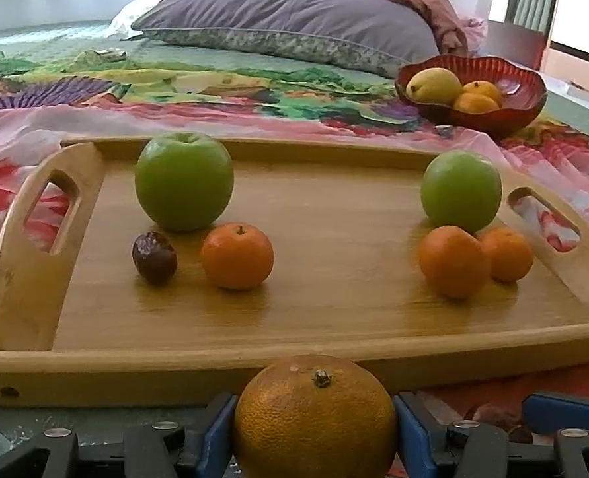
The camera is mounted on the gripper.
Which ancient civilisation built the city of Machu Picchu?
Machu Picchu was built by the Inca in the fifteenth century.
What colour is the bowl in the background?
The bowl in the background is dark red.
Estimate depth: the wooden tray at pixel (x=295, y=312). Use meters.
0.234 meters
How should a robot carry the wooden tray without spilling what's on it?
Hold it by the cut-out handles at both ends and keep it level so the fruit doesn't roll.
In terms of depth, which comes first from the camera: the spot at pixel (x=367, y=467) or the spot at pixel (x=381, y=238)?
the spot at pixel (x=367, y=467)
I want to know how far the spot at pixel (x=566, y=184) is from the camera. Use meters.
0.458 meters
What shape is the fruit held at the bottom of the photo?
Round, slightly flattened
